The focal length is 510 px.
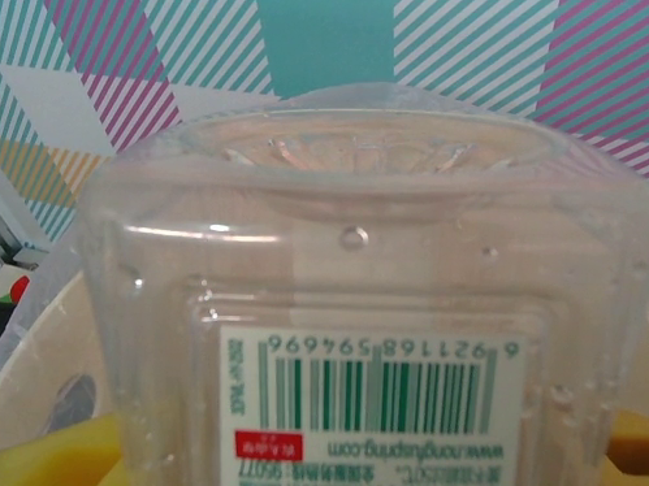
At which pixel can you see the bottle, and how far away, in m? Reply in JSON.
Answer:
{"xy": [373, 299], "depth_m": 0.054}

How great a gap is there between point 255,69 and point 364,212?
0.319 metres

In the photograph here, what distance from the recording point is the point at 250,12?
0.317 metres

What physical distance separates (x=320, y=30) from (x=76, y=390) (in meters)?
0.236

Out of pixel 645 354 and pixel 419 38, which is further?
pixel 419 38

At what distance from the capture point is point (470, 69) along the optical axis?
0.293m

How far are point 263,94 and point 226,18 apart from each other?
5.6cm

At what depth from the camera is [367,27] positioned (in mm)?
297

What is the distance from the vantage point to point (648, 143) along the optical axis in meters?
0.287

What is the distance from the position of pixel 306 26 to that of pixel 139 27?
0.128 metres

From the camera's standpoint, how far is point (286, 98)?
1.170 feet

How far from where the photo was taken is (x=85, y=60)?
398 millimetres

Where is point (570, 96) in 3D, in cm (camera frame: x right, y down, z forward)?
(14.2, -8.4, 28.4)

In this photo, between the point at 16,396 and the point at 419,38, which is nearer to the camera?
the point at 16,396

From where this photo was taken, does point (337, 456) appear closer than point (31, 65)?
Yes

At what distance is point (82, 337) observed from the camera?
0.650 ft

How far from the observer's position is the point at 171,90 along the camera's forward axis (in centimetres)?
38.9

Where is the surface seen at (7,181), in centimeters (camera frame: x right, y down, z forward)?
(-35.1, -6.9, 57.5)
